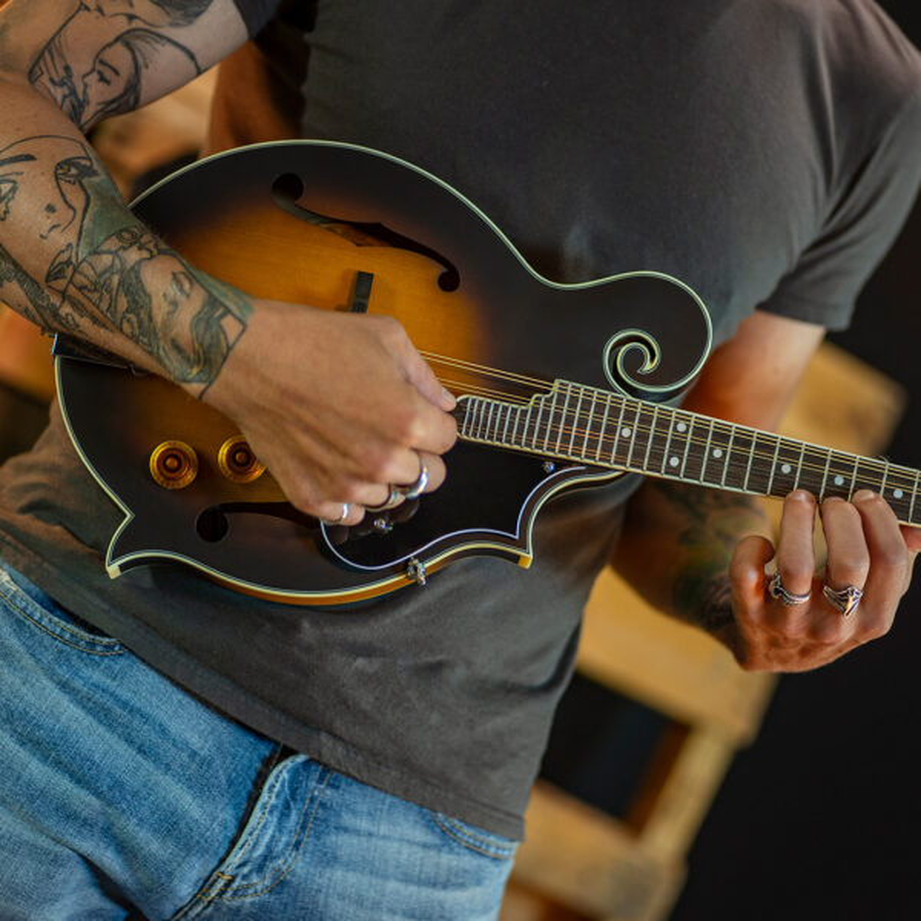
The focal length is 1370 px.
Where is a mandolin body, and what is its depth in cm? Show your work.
Position in the image: (439, 307)
Opposite edges: (75, 441), (688, 289)
Size in pixels = √((688 − 75)² + (441 − 289)²) = 632 px
Actual size ≈ 33.7 cm
Depth = focal length × actual size ÷ size in pixels = 1370 × 33.7 ÷ 632 = 73.1 cm
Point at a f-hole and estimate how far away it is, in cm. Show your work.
Position in the image: (358, 229)
Opposite edges: (272, 188), (459, 277)
Size in pixels = √((459 − 272)² + (277 − 188)²) = 207 px
Actual size ≈ 11.1 cm
Depth = focal length × actual size ÷ size in pixels = 1370 × 11.1 ÷ 207 = 73.5 cm
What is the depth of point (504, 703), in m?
0.828
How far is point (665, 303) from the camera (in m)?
0.754
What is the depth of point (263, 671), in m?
0.763
